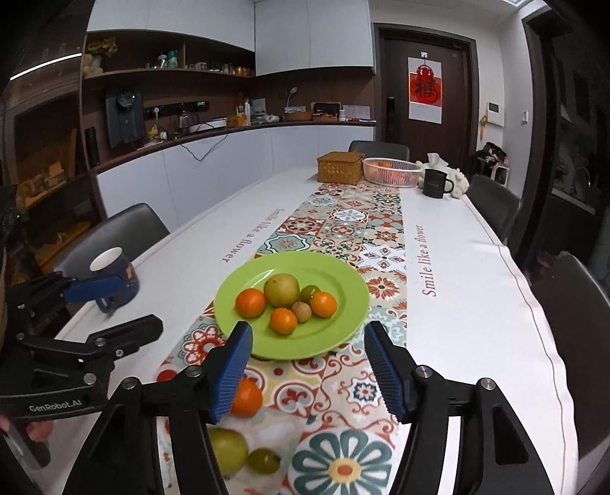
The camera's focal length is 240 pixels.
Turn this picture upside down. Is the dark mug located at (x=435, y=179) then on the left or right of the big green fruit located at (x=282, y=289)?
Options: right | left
left
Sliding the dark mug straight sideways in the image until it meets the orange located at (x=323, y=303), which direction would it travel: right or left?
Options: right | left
left
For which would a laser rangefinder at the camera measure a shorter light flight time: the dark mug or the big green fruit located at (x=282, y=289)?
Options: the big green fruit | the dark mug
the big green fruit
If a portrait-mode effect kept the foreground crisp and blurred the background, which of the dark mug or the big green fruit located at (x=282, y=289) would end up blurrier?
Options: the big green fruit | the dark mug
the dark mug
